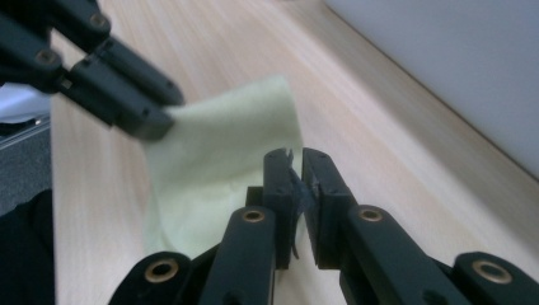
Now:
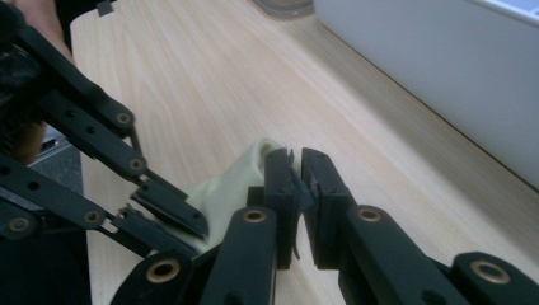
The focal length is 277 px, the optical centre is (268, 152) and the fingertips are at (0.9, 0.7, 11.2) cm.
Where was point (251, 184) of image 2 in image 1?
[249, 183]
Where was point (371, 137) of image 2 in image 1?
[378, 132]
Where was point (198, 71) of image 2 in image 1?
[189, 52]
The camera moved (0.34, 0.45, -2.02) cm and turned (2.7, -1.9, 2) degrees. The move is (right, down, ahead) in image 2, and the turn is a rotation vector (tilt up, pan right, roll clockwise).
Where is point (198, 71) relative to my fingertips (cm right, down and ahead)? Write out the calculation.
Match in image 1: (189, 52)
Lens distortion: small
With the camera's turn undone = (189, 52) rotated by (-2.7, 1.9, -2) degrees = (197, 70)
Parallax in x = 197 - 198 = -1 px, too small to triangulate
Estimated depth: about 26.3 cm
Right of the camera = (x - centre x) * depth / focal length = (198 - 268) * 26.3 / 277 = -6.6 cm
Down from the camera = (y - centre y) * depth / focal length = (71 - 152) * 26.3 / 277 = -7.7 cm
From the fingertips = (right, down, depth) - fingertips = (-6.6, -7.7, 26.3) - (0.9, 0.7, 11.2) = (-7.5, -8.4, 15.1) cm
Between the fingers? no
